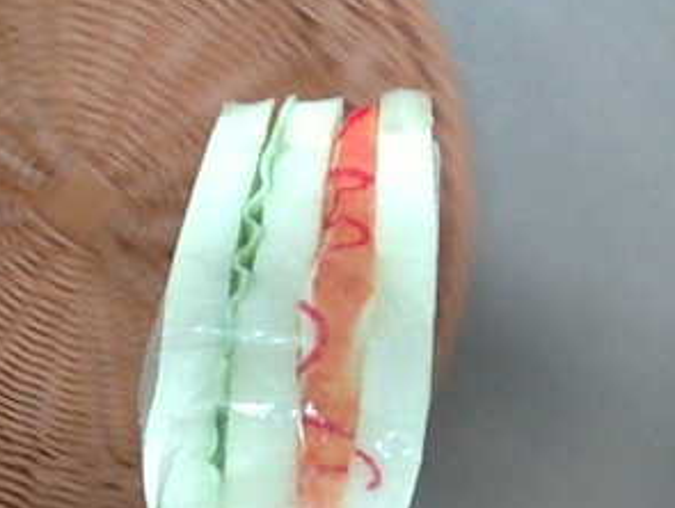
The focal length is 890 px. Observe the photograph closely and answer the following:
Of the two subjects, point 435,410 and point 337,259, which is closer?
point 337,259

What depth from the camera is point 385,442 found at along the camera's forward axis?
139 mm

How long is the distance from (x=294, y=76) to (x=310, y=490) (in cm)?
22.6

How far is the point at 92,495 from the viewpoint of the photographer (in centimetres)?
35.7

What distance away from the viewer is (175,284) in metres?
0.161

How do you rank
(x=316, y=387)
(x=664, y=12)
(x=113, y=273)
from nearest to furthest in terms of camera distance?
(x=316, y=387), (x=664, y=12), (x=113, y=273)

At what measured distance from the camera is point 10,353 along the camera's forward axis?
36.7cm

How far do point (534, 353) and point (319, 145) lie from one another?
20.2 centimetres

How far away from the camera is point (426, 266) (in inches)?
6.30

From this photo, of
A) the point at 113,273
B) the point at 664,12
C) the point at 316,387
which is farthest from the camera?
the point at 113,273

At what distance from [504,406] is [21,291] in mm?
203

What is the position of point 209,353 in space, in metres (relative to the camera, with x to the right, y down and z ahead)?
(-0.022, 0.017, 0.150)

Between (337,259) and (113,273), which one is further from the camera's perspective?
(113,273)

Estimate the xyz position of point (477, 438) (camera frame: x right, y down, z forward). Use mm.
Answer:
(58, 77, 363)

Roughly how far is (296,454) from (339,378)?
15mm

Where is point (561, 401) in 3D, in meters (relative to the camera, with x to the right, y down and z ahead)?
(0.091, 0.060, 0.357)

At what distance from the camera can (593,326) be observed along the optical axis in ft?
1.152

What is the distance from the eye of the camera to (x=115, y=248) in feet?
1.161

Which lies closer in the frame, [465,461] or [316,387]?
[316,387]

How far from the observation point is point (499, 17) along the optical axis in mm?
338

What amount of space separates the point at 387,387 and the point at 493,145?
21.6 cm

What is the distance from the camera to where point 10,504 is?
353 mm

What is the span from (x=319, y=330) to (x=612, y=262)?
22.6 centimetres
